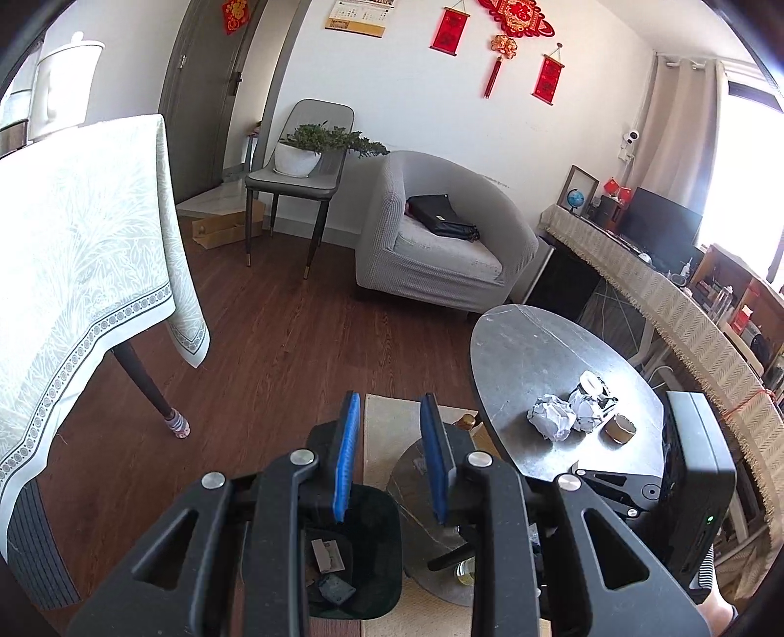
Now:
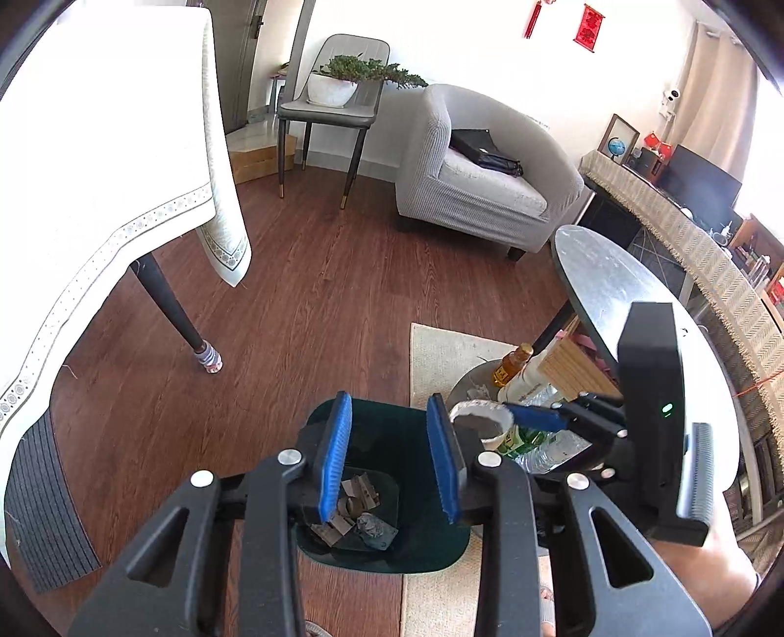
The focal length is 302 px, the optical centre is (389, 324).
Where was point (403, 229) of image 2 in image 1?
[362, 299]
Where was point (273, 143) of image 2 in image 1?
[244, 208]
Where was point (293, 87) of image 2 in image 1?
[263, 152]
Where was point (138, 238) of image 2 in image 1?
[111, 332]
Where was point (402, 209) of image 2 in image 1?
[360, 281]
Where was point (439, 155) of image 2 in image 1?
[394, 227]
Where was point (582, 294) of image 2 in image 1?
[486, 389]
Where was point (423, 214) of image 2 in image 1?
[380, 285]
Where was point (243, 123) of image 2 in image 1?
[218, 182]
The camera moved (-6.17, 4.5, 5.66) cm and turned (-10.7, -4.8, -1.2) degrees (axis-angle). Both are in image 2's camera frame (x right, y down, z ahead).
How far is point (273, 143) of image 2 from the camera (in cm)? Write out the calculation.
Match in image 1: (244, 208)
Lens distortion: too large to triangulate
Depth: about 137.2 cm
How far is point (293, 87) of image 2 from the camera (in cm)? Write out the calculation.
Match in image 1: (263, 152)
Lens distortion: too large to triangulate
Depth: about 119.4 cm
